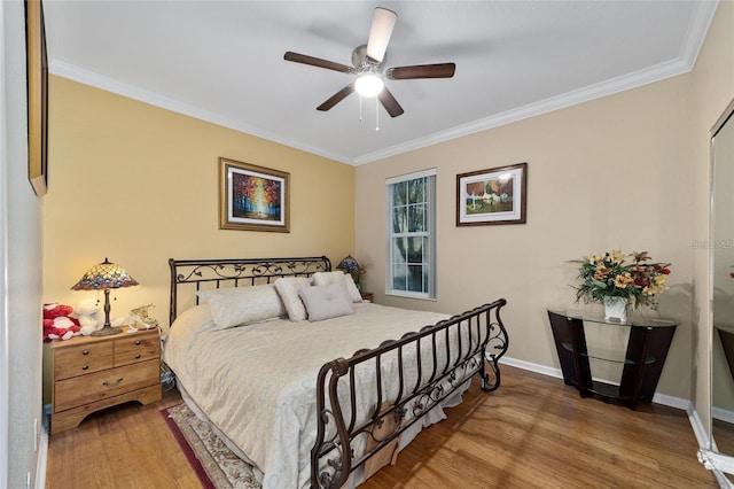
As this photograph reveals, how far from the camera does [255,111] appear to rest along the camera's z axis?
322 centimetres

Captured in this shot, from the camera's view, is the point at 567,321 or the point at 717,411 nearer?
the point at 717,411

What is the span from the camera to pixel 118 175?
2670mm

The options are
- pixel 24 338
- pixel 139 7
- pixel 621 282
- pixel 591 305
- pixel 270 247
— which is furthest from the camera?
pixel 270 247

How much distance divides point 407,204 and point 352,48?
7.78ft

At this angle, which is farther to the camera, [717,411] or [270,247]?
[270,247]

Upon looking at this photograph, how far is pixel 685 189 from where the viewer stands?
7.98ft

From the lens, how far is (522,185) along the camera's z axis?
3.23 metres

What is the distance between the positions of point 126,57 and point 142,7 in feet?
2.17

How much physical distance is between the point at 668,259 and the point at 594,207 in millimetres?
675

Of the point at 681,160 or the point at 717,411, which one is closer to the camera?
the point at 717,411

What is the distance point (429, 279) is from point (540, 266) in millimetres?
1357

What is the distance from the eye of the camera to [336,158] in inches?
181

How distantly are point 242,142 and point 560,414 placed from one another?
3.99m

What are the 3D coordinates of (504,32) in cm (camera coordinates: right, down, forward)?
(94, -145, 209)

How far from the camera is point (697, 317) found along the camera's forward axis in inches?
88.5

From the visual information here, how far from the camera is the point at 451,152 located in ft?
12.5

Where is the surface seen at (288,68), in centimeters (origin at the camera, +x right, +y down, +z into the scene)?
(-63, -142, 246)

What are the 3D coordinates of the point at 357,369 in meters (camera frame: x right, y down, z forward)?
(-0.05, 0.69, 1.69)

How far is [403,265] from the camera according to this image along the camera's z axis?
441 centimetres

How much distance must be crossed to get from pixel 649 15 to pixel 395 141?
2.63m

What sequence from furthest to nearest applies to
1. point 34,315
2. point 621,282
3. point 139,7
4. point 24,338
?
point 621,282, point 139,7, point 34,315, point 24,338

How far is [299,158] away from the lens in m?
4.11
